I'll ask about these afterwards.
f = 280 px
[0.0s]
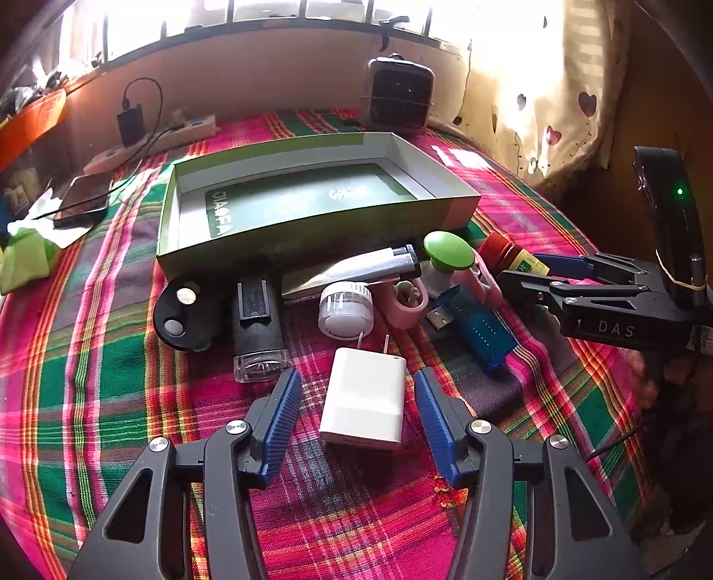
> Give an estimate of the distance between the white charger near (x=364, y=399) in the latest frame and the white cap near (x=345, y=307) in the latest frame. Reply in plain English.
Roughly 0.04 m in a straight line.
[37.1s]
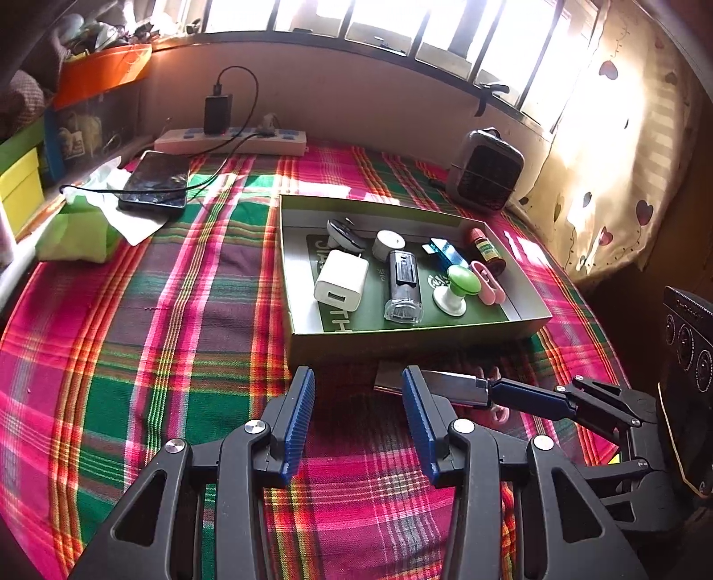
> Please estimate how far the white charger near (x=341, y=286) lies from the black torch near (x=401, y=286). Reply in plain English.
roughly 0.05 m
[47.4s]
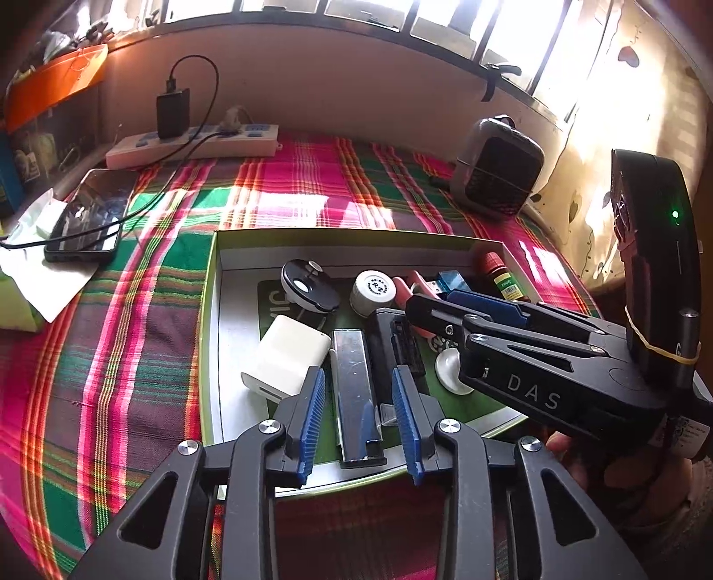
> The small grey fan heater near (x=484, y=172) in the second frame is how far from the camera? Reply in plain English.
0.37 m or so.
